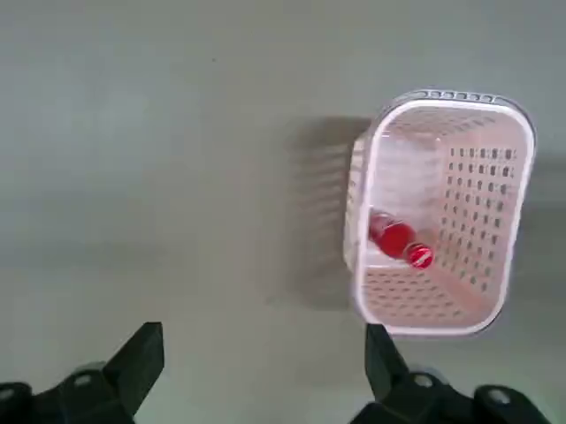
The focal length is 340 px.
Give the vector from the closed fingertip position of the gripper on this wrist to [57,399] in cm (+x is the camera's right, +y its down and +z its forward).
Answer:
(-5.4, -0.1, -6.3)

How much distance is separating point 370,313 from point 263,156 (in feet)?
0.93

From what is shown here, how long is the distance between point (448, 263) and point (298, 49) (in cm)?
40.2

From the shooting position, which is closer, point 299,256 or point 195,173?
point 195,173

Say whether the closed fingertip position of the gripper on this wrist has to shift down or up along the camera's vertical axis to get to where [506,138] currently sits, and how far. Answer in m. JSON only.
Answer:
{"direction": "up", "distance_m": 0.147}

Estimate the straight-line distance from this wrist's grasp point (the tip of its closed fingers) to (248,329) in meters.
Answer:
0.47

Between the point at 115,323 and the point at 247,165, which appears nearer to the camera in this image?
the point at 247,165

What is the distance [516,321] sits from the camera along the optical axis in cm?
62.2

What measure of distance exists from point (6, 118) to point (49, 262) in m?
0.23

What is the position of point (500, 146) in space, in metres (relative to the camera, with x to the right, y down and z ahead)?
(0.274, -0.090, 0.432)

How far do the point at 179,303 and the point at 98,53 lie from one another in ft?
1.34

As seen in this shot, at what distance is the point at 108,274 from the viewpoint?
1.862 feet

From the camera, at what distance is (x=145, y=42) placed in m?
0.50

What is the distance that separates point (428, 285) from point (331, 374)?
0.818 feet

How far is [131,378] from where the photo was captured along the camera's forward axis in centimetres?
11.2

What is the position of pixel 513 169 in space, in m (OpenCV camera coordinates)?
(0.280, -0.058, 0.416)

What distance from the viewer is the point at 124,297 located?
57.7 centimetres

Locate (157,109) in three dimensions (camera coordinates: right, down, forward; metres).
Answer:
(-0.193, -0.163, 0.520)

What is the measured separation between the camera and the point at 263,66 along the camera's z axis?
515 millimetres

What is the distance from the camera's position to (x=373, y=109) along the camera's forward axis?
1.756 ft

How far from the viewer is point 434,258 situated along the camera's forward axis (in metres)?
0.57

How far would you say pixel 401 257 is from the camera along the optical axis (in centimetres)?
43.1

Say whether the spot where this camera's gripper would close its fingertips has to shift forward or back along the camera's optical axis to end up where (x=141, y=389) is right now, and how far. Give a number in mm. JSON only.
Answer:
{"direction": "back", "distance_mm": 37}

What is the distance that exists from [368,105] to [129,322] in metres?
0.54

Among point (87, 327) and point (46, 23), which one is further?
point (87, 327)
